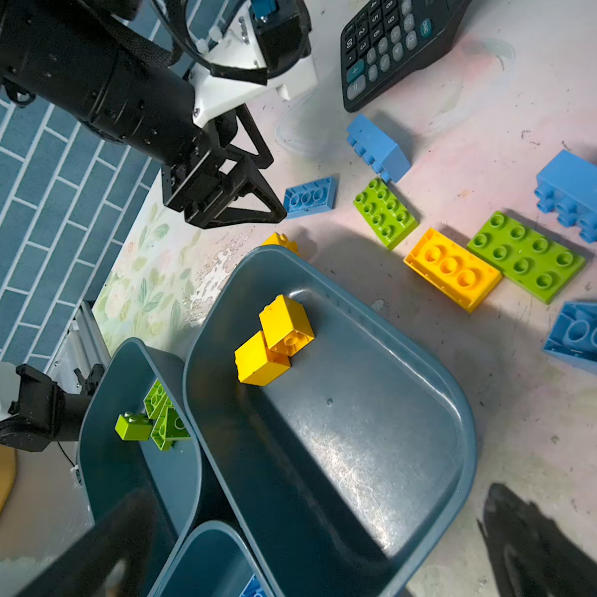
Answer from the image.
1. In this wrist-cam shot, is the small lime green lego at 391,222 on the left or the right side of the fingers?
right
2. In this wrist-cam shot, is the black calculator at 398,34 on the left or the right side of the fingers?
right
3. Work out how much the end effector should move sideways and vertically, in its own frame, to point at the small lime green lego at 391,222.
right: 7.3 cm, then up: 2.1 cm
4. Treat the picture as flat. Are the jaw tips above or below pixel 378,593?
above
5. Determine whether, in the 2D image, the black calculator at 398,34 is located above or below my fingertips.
above
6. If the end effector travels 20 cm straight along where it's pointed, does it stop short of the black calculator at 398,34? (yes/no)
yes
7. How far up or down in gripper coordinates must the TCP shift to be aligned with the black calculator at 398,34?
up: 16.5 cm
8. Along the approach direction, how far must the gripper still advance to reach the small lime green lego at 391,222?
approx. 22.8 cm
